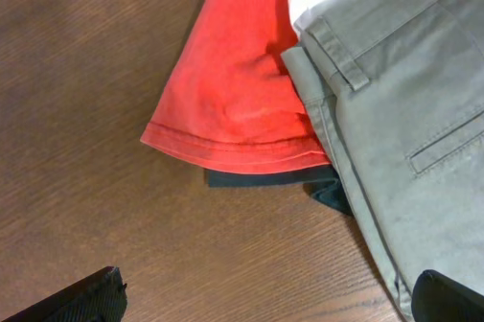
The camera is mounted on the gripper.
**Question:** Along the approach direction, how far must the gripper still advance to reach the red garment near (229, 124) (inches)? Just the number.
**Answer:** 5.5

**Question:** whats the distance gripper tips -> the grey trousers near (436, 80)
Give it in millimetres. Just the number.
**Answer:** 163

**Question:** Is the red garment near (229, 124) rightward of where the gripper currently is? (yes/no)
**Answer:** No

